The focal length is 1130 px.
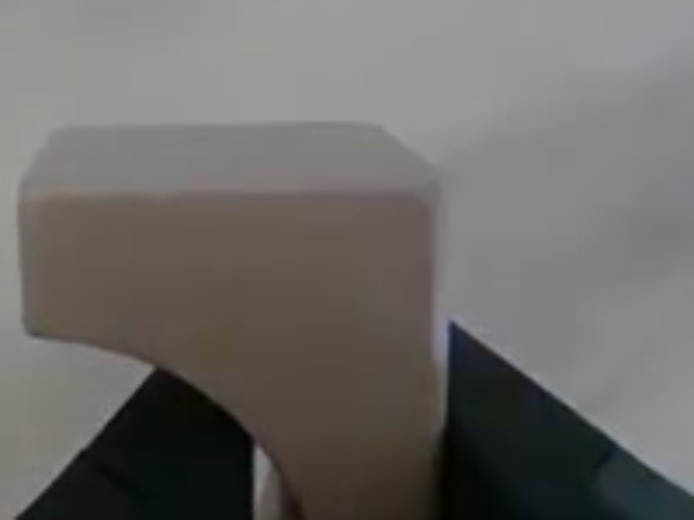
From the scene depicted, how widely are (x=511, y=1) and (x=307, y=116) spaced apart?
1.38 inches

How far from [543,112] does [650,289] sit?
29 mm

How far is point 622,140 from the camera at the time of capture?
169 mm

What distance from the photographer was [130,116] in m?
0.16

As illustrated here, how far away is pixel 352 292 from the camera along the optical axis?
0.273 ft

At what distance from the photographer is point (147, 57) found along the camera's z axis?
159mm

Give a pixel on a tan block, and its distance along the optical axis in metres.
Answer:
(241, 286), 0.082 metres

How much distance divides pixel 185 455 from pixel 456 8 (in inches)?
4.19

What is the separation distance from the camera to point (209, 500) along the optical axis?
2.77 inches

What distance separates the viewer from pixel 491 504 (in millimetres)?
73

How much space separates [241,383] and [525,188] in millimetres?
91

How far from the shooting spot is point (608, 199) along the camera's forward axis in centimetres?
16.8

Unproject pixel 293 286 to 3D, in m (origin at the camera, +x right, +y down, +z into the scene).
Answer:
(-0.004, 0.002, 0.083)

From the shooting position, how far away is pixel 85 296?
82 millimetres

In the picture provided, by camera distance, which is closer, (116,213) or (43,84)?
(116,213)

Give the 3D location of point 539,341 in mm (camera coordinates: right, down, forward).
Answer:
(26, 11, 165)

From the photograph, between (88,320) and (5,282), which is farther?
(5,282)
